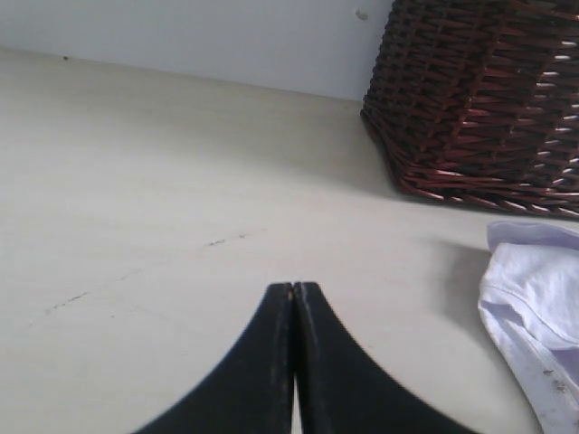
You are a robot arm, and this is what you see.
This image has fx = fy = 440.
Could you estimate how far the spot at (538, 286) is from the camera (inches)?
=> 14.6 inches
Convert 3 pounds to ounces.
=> 3 pounds is 48 ounces.
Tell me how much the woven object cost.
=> I can't tell its price from a photo.
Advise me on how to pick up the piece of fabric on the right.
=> Pinch a raised fold gently between the fingers and lift slowly so it doesn't drag or snag.
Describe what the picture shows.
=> A dark brown wicker basket and a pale, crumpled cloth sit on the right of a whitish, marked surface, with a black gripper pointing in from the bottom.
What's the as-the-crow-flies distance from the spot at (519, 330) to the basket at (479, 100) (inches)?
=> 8.1 inches
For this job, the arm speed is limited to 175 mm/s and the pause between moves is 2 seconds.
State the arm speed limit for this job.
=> The arm speed limit is 175 mm/s.
